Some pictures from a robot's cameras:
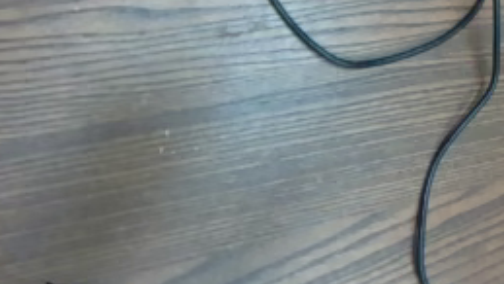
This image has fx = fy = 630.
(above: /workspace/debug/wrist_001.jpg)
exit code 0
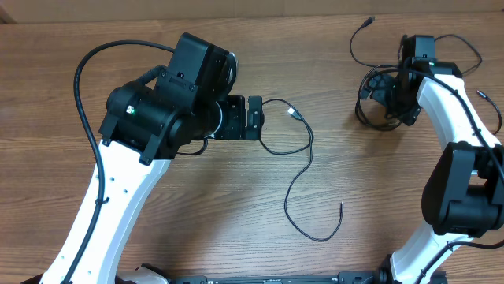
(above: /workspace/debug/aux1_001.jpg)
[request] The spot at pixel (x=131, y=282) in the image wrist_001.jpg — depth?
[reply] 41.0 cm
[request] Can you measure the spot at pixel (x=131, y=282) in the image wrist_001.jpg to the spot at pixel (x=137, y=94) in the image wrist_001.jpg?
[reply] 11.3 cm
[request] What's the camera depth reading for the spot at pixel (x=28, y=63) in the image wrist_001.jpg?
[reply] 39.6 cm
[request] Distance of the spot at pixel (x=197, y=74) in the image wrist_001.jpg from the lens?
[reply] 40.4 cm
